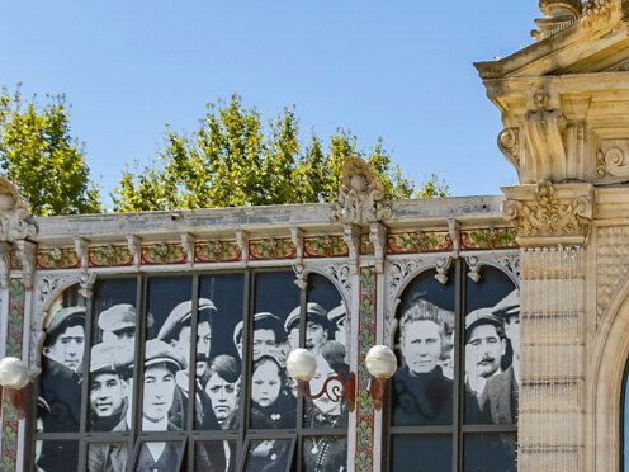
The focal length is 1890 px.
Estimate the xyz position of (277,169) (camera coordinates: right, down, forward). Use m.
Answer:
(-0.92, -1.64, 46.75)

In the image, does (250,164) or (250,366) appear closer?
(250,366)

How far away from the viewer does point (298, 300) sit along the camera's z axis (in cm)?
2669

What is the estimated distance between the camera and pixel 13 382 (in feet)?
86.3

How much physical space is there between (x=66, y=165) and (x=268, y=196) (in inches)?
198

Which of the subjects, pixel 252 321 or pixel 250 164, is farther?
pixel 250 164

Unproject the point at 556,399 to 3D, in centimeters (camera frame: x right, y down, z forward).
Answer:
(316, 213, 2461)

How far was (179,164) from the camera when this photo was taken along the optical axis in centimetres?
4755

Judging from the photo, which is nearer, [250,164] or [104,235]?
[104,235]

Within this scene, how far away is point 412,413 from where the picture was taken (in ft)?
84.8

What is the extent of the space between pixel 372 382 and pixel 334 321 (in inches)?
50.8

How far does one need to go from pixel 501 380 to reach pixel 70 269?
6619 millimetres

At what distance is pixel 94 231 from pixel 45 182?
16566mm

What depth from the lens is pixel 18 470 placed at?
27203 millimetres

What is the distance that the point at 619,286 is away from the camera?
24.7m

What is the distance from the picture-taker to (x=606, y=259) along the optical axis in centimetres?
2490

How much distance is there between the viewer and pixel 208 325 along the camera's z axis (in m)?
27.1

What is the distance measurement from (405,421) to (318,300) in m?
2.18

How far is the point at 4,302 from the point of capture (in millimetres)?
27859

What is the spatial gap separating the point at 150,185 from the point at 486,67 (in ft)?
77.3

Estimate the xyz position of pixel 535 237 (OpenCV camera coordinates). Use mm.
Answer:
(2948, 25, 25068)
